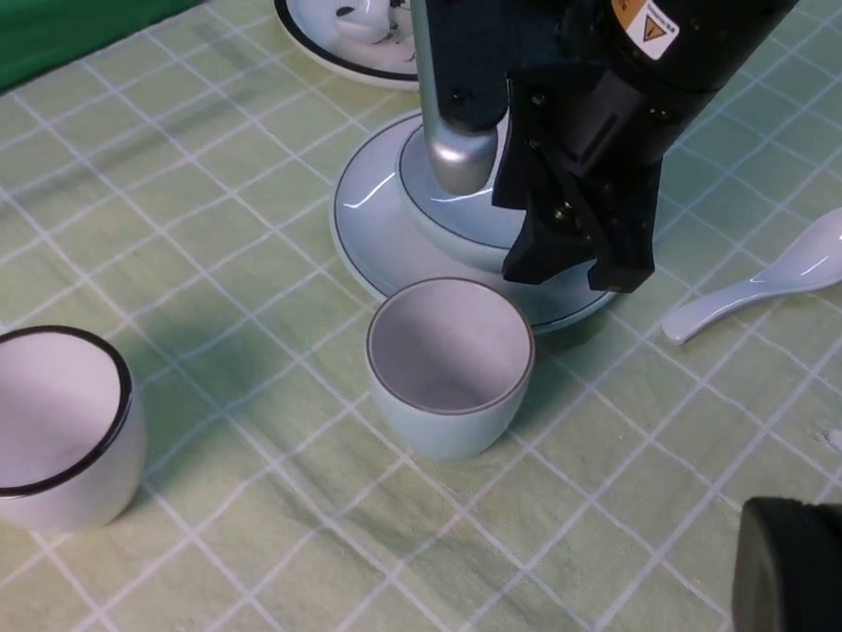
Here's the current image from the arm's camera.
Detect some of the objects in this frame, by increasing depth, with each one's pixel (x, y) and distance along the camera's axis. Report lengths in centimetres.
- light blue cup: [451, 361], 40.8 cm
- white plate black rim: [405, 82], 53.0 cm

